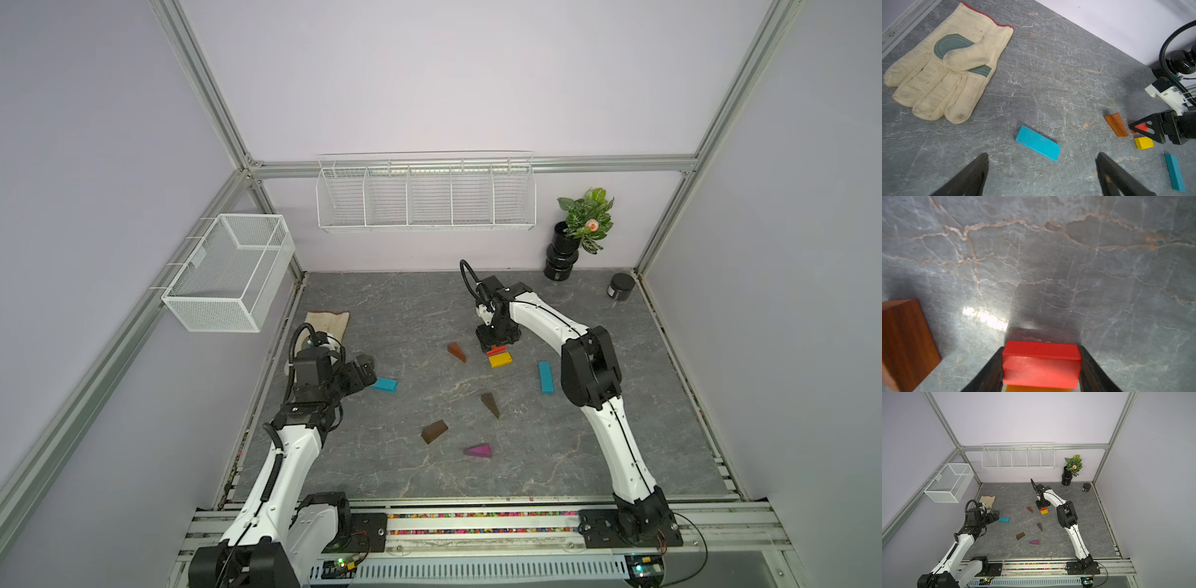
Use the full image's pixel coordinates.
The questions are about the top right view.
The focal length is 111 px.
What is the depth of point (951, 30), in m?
0.233
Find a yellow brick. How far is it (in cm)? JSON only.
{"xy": [1143, 143], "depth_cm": 31.6}
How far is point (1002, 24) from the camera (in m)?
0.283
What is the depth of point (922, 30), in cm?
22.2
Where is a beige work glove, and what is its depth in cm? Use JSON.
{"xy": [947, 68], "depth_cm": 20.4}
